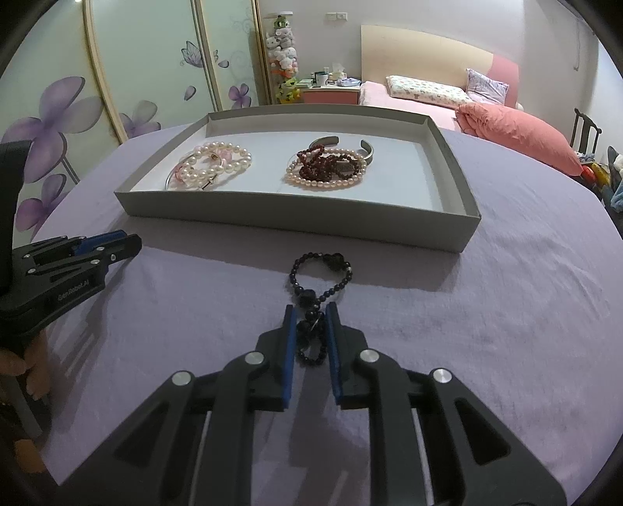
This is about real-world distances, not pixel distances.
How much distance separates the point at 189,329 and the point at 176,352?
0.017 m

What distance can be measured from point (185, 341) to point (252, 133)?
0.281 meters

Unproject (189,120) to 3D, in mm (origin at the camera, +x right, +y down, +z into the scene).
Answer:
(-693, -761, 1085)

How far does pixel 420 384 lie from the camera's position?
64mm

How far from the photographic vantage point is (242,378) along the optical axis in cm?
6.4

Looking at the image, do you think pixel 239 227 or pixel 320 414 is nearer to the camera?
pixel 320 414

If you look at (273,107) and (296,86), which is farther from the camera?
(296,86)

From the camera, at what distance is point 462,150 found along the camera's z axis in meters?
0.251

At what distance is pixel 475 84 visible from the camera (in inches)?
47.61

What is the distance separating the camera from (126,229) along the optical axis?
0.195m

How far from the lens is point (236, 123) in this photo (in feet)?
1.000

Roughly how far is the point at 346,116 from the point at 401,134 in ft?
0.244

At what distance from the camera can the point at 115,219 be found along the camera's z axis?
21.0 cm

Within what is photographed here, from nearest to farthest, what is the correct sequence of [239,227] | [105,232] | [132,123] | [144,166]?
[239,227]
[105,232]
[144,166]
[132,123]

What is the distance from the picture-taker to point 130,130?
2.344 ft

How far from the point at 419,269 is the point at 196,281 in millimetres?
148

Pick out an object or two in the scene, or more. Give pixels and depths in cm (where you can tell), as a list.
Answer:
- black bead bracelet (320, 274)
- tray (296, 214): 15.3 cm

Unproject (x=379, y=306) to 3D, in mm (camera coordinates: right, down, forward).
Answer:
(39, 30, 130)
